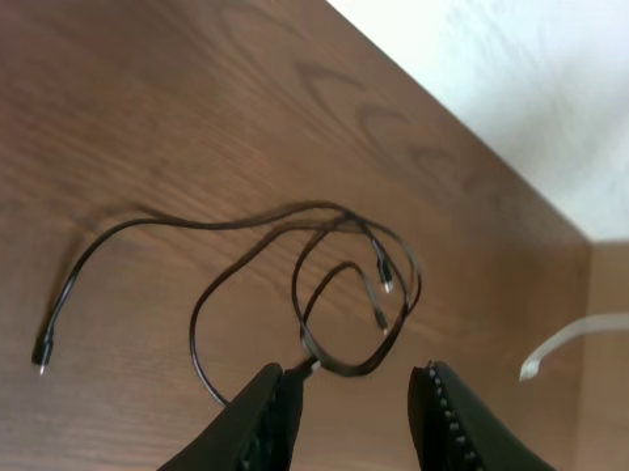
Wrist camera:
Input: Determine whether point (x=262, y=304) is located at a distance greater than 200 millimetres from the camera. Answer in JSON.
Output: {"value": true}
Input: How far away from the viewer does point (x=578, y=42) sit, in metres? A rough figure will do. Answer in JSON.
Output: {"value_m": 0.46}
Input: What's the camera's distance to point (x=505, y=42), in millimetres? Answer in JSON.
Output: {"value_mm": 496}
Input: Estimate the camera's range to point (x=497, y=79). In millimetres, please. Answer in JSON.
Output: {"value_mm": 561}
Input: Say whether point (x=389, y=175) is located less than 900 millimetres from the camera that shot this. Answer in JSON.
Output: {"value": true}
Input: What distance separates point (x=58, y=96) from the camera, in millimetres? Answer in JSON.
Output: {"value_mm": 348}
